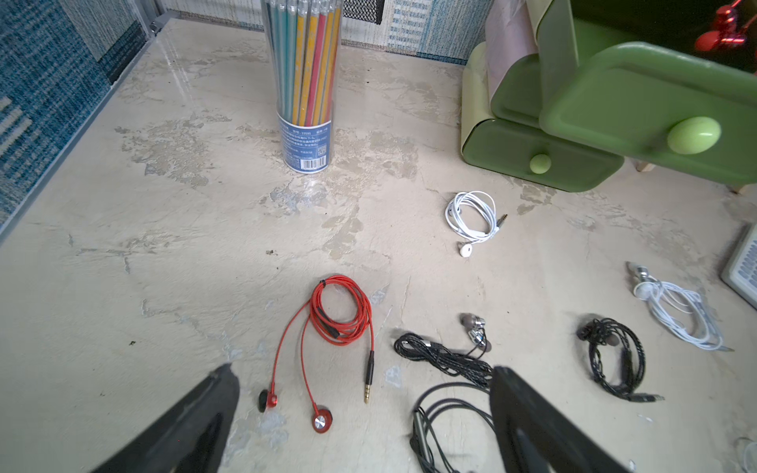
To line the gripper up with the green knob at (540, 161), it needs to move 23.0 cm right.
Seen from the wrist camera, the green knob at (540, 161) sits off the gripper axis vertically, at 0.6 cm up.
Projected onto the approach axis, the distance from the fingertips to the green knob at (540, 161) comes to 28.7 cm.
